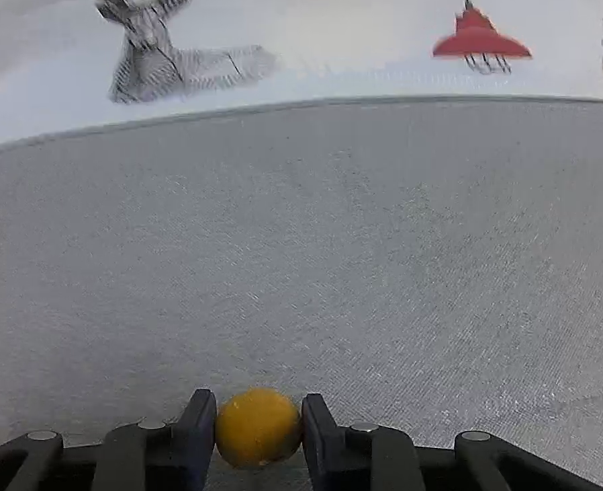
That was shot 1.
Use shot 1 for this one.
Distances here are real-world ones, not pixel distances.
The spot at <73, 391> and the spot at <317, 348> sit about 10 cm from each other.
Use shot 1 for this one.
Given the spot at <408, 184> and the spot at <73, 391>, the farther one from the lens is the spot at <408, 184>.
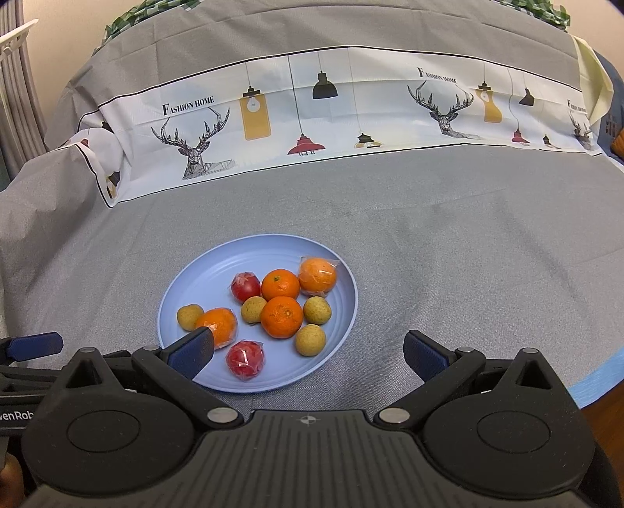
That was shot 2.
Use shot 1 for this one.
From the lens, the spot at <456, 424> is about 17 cm away.
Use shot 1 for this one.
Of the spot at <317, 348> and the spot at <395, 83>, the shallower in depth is the spot at <317, 348>.
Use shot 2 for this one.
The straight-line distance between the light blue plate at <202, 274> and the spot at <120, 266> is 17 cm.
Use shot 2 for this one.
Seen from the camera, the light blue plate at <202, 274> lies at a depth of 33 cm.
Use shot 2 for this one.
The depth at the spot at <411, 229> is 36 cm.
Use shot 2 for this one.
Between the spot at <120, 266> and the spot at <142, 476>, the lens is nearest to the spot at <142, 476>.
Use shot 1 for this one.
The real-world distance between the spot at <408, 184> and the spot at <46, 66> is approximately 31 cm.
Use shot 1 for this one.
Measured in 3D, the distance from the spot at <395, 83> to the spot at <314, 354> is 21 cm.
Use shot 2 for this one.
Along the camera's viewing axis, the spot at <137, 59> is 50 cm out.
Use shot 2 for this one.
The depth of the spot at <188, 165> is 62 cm.
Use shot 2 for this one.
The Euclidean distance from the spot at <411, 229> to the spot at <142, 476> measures 38 cm.
